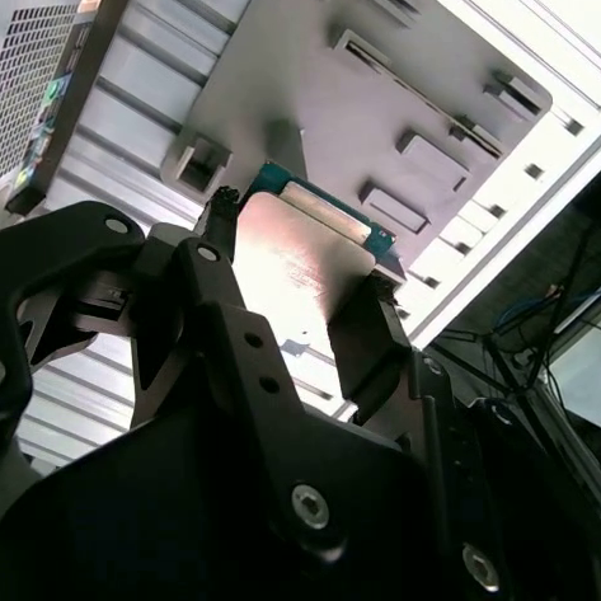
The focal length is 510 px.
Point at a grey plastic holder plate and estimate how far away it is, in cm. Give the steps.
Pixel: (282, 73)
Edge pixels: (226, 49), (477, 189)
Size in pixels = sqrt((477 - 226)^2 + (189 - 49)^2) = 287 px
Actual size: about 21.5 cm
Depth = focal length * actual size / size in pixels = 510 * 21.5 / 287 = 38.2 cm
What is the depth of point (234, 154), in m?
0.383
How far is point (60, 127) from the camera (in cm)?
36.2
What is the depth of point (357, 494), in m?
0.075
